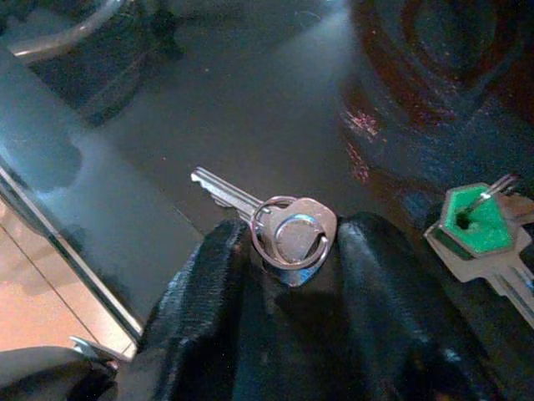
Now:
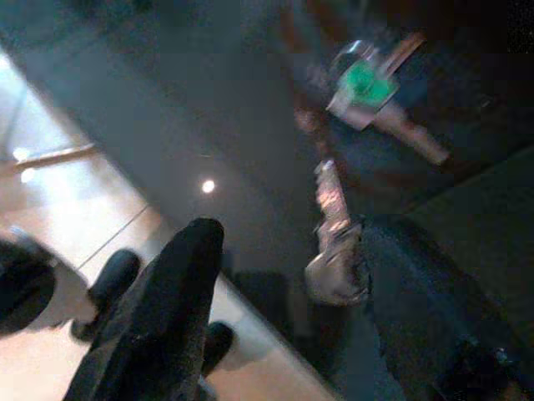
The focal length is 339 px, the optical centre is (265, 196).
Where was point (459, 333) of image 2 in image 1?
on the gripper
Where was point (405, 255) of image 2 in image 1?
on the gripper
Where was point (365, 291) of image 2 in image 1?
on the gripper
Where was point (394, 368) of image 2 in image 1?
on the gripper
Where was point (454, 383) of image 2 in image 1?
on the gripper
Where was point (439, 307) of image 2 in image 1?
on the gripper
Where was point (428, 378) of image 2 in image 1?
on the gripper
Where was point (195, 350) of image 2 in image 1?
on the gripper
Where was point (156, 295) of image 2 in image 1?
on the gripper
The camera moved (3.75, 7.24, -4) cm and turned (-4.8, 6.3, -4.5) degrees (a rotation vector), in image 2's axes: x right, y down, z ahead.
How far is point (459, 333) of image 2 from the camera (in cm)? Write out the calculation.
In image 1: it moves with the camera, so can't triangulate
Depth ~ 5.8 cm
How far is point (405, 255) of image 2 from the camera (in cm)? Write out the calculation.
In image 1: it moves with the camera, so can't triangulate
Depth ~ 7.4 cm
